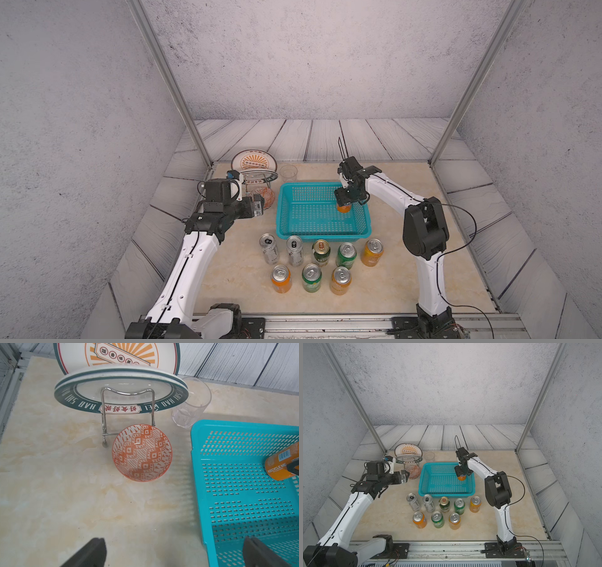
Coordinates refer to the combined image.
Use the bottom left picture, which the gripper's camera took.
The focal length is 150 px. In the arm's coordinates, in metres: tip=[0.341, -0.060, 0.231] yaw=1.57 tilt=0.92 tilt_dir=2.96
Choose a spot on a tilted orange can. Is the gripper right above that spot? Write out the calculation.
Tilted orange can: at (282, 463)
Spot straight below the gripper: (143, 534)
Offset right in the picture ~ 0.311 m
Offset up in the picture ~ 0.141 m
Picture right, in the arm's axes = (cos(yaw), sin(yaw)) = (cos(1.57), sin(1.57)) = (0.001, 1.000)
Picture up, in the arm's axes = (-sin(yaw), cos(yaw)) = (-1.000, 0.001)
Move = offset right * picture right + offset up * picture up = 0.311 * (0.001, 1.000) + 0.141 * (-1.000, 0.001) = (-0.141, 0.311) m
Goal = tip + move = (0.341, -0.060) + (-0.141, 0.311) = (0.200, 0.251) m
Distance to move = sqrt((-0.141)**2 + 0.311**2) = 0.341 m
Lined up (within 0.02 m)? 0.341 >= 0.02, so no
